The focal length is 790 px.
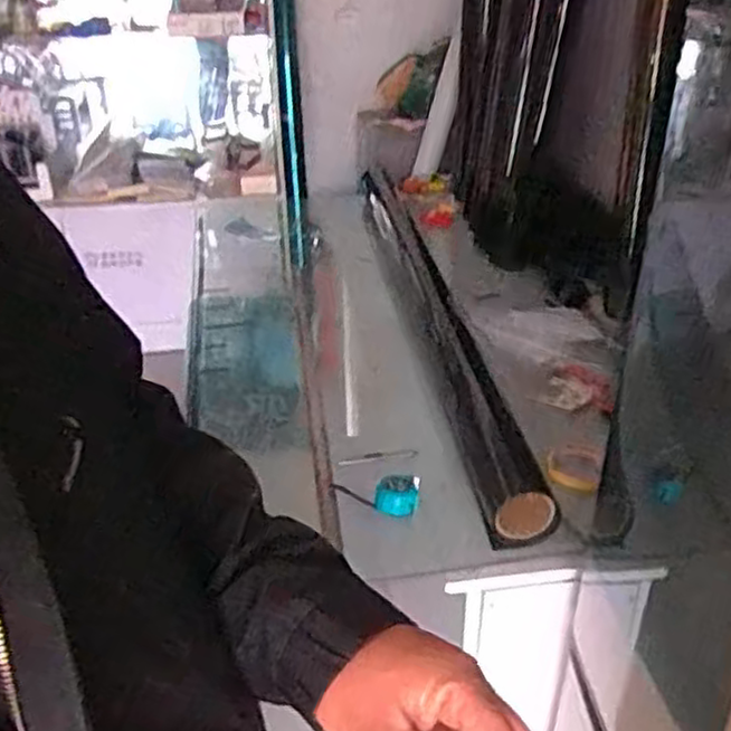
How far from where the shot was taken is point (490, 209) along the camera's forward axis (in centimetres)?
232.7

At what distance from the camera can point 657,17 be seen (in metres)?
1.945

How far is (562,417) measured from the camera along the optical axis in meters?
1.431

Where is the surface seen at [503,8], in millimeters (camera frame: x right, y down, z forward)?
(422, -1092, 2409)

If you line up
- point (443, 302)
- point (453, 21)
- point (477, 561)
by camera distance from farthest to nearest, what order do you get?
point (453, 21) → point (443, 302) → point (477, 561)

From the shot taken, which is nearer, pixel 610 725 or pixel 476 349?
pixel 610 725

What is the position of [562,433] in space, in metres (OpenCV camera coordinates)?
(0.349, 0.120, 1.394)

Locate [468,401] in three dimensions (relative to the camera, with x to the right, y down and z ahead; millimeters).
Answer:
(179, 63, 1366)

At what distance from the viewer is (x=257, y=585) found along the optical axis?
420 millimetres

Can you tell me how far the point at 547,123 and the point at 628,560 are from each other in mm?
1509

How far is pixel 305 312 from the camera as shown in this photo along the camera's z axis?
7.447 ft

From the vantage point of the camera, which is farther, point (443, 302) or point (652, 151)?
point (652, 151)

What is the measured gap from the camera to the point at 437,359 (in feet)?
4.876

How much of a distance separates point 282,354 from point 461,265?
1.845ft

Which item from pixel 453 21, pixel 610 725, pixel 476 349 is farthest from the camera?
pixel 453 21

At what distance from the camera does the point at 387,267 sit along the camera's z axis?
2203 millimetres

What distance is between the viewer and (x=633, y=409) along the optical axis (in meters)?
1.444

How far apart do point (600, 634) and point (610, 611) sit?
3.3 cm

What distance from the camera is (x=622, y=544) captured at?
1124 millimetres

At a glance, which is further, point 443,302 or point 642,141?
point 642,141

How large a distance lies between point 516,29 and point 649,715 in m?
1.988

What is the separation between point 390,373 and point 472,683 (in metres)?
1.814

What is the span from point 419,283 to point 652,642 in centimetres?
93.2
